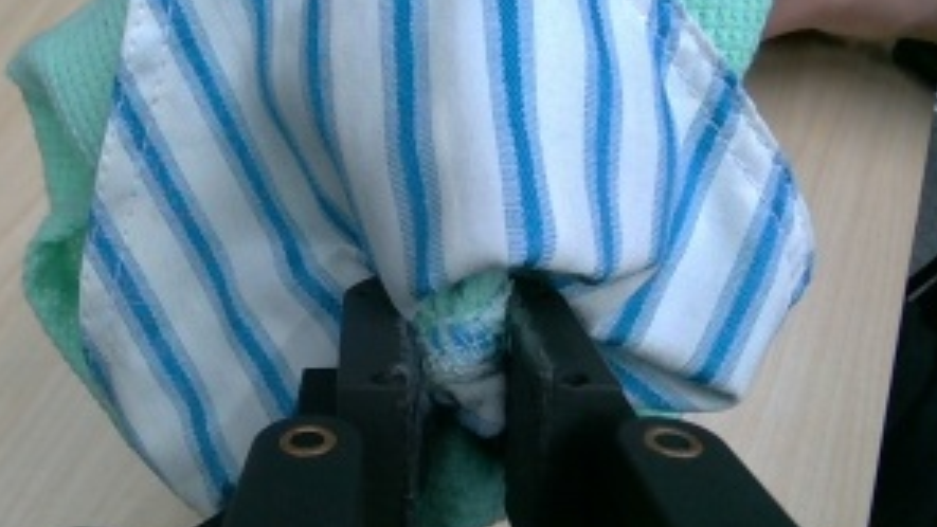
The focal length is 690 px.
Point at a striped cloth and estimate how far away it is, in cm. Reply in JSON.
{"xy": [430, 112], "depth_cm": 8.4}
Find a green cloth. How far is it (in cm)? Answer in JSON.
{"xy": [462, 325], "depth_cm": 9.2}
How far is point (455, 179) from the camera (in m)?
0.084
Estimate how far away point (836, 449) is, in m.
0.285
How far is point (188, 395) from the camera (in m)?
0.112
